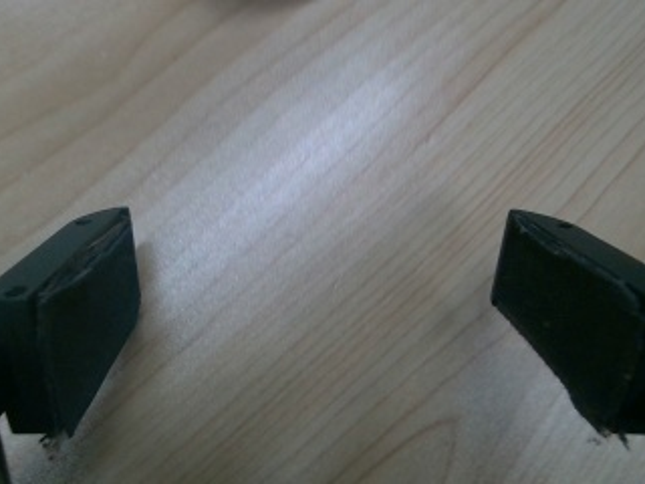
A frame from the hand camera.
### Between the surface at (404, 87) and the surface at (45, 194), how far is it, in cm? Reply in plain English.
The direct distance between the surface at (45, 194) and the surface at (404, 87) works out to 10.3 cm.

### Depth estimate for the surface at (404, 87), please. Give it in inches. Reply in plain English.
From the lens, the surface at (404, 87) is about 5.2 in away.

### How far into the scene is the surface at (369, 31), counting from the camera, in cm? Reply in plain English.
The depth of the surface at (369, 31) is 13.6 cm.

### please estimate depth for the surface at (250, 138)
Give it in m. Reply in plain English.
The surface at (250, 138) has a depth from the camera of 0.118 m.

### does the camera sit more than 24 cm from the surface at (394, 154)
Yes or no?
No.

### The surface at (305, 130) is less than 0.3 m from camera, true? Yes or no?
Yes.

